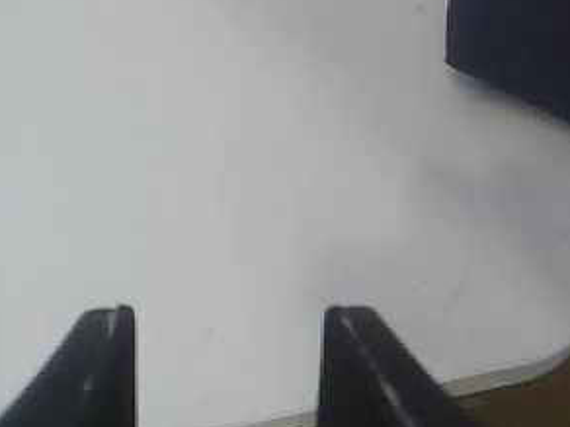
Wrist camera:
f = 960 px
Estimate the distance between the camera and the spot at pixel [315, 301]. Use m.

0.376

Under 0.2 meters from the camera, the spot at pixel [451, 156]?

No.

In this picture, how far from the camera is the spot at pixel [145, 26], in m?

0.449

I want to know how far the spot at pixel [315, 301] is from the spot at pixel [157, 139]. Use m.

0.102

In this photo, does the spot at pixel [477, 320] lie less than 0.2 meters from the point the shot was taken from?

No.

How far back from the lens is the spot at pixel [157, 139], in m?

0.415

